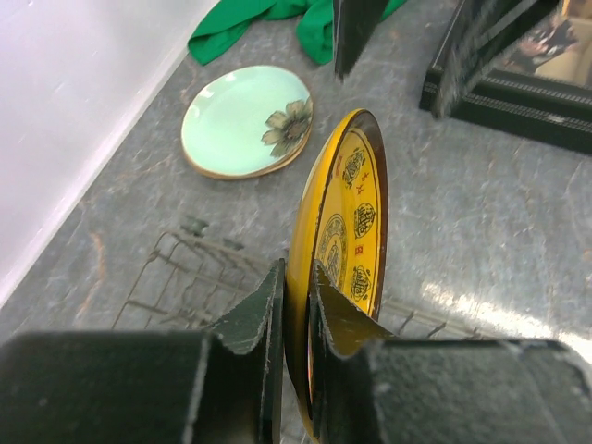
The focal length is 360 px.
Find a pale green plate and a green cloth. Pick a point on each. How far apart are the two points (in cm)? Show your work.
Pale green plate: pixel (247, 124), depth: about 53.7 cm
Green cloth: pixel (227, 22), depth: about 62.9 cm
Gap in the image plane: about 21.0 cm
Depth gap = 62.9 - 53.7 = 9.2 cm
Straight-line distance = sqrt(gap in the image plane^2 + depth gap^2) = sqrt(21.0^2 + 9.2^2) = 22.9 cm
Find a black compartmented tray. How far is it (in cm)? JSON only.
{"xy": [535, 97], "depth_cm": 41.9}
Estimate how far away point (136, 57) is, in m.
0.59
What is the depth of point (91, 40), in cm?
51.8
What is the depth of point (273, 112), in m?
0.54
